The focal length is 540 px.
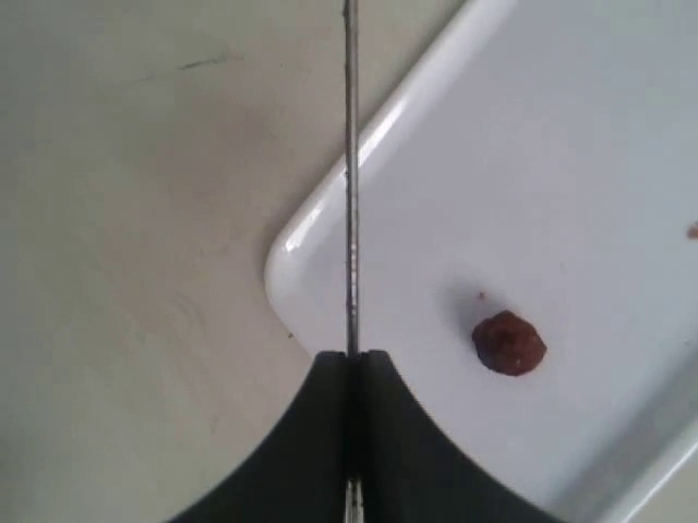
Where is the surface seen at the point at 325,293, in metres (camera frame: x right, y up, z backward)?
(-0.011, -0.028, -0.276)

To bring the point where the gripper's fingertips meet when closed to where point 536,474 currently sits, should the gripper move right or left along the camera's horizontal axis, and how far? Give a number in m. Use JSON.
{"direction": "right", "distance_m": 0.071}

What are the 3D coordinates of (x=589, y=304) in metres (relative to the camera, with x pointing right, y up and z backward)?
(0.096, -0.026, -0.215)

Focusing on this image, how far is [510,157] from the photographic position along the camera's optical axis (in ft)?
0.809

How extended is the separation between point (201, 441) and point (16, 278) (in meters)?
0.227

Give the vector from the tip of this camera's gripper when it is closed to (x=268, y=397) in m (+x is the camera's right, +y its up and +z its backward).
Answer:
(-0.042, -0.047, -0.157)

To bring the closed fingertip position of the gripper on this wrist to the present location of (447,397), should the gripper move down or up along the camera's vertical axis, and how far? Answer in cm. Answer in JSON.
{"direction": "down", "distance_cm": 3.4}

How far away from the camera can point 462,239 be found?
247 millimetres

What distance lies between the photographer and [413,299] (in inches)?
9.90

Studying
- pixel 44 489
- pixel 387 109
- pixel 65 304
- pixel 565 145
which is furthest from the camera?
pixel 65 304

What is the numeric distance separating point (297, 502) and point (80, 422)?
32.9 centimetres

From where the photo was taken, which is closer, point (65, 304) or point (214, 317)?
point (214, 317)

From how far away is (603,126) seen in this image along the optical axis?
9.05 inches

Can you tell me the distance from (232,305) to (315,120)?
116mm

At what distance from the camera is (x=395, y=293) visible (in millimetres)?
257

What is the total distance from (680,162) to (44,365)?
0.390 meters

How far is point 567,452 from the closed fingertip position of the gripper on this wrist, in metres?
0.127

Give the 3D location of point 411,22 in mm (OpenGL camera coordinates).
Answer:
(35, 119, -295)

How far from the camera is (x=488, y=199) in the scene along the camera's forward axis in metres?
0.247

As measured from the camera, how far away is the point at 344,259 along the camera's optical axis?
0.276 metres

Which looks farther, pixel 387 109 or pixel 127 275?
pixel 127 275

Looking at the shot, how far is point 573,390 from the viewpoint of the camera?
0.209 m

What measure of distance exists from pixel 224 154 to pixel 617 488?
26.9cm

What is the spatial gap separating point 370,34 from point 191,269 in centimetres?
17.4

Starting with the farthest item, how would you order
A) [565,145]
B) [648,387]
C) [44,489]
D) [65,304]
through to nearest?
1. [65,304]
2. [44,489]
3. [565,145]
4. [648,387]

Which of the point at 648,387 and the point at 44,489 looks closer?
the point at 648,387

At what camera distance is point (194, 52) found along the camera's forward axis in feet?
1.250
